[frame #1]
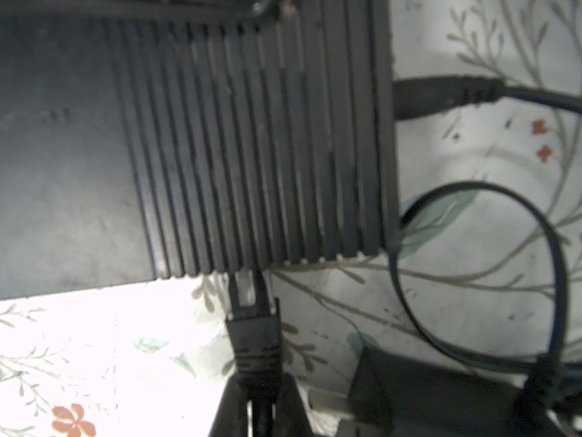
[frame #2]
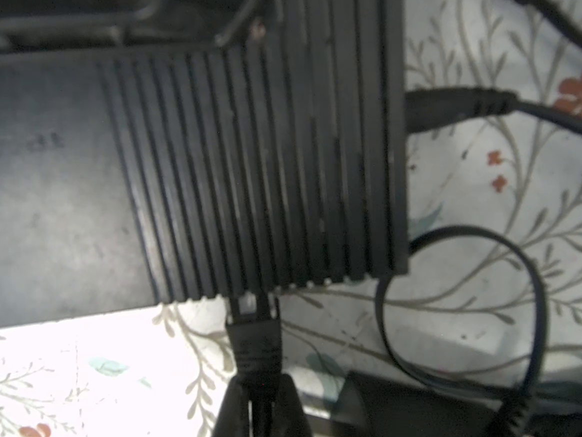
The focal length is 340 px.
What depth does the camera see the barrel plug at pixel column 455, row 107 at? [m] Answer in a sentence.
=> The camera sees the barrel plug at pixel column 455, row 107 at a depth of 0.073 m.
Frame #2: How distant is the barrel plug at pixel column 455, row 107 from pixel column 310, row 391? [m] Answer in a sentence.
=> Measured in 3D, the distance from pixel column 310, row 391 to the barrel plug at pixel column 455, row 107 is 0.086 m.
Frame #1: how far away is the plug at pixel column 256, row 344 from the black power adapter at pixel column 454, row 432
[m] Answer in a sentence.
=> Measured in 3D, the distance from the black power adapter at pixel column 454, row 432 to the plug at pixel column 256, row 344 is 0.049 m.
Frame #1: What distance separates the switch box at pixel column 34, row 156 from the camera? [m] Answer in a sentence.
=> Measured from the camera, the switch box at pixel column 34, row 156 is 0.060 m away.
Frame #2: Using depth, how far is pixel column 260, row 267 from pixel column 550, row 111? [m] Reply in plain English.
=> Straight-line distance, pixel column 260, row 267 to pixel column 550, row 111: 0.078 m.
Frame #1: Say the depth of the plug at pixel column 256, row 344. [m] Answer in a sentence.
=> The range from the camera to the plug at pixel column 256, row 344 is 0.081 m.
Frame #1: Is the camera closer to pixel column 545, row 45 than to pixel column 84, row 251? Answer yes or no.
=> no
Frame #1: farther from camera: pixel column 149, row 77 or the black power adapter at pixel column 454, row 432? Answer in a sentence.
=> Of the pair pixel column 149, row 77 and the black power adapter at pixel column 454, row 432, the one farther out is the black power adapter at pixel column 454, row 432.
